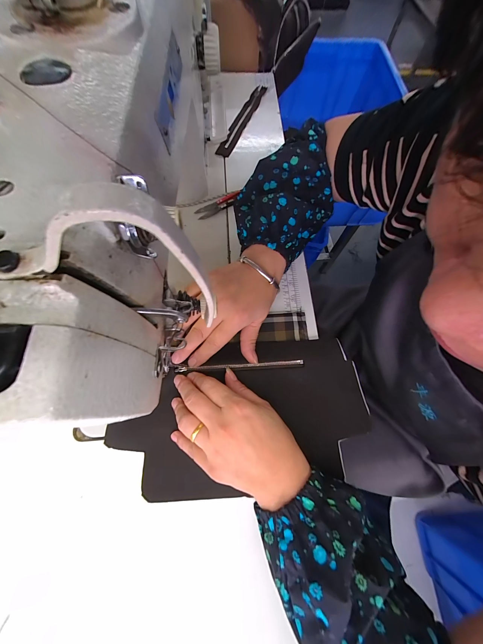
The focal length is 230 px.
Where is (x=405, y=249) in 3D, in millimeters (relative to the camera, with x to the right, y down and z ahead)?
(185, -82, 259)

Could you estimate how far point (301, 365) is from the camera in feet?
0.947

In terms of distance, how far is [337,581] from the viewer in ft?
0.525

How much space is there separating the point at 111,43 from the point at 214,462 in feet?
0.952

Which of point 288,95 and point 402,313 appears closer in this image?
point 402,313

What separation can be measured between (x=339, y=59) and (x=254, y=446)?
1080mm

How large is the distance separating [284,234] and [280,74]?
1.598ft

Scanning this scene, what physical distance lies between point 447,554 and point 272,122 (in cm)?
91.0

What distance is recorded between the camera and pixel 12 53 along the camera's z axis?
11.0 cm

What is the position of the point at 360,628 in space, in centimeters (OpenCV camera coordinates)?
(8.3, 21.4, 16.1)

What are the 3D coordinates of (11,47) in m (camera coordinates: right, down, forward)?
(-0.111, -0.132, 0.111)

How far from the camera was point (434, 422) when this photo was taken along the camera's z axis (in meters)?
0.244

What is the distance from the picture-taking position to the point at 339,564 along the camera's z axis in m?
0.165

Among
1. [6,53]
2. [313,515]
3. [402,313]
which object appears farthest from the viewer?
[402,313]

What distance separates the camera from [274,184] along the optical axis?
0.309 m

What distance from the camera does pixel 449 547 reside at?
1.491 ft

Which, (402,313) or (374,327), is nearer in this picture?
(402,313)

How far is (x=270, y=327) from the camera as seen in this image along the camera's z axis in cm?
30.4

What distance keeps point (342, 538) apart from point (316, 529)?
0.019m

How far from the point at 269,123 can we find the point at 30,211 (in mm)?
505

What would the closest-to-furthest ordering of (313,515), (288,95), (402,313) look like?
(313,515), (402,313), (288,95)

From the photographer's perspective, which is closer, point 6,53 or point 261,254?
point 6,53

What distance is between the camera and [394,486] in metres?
0.404
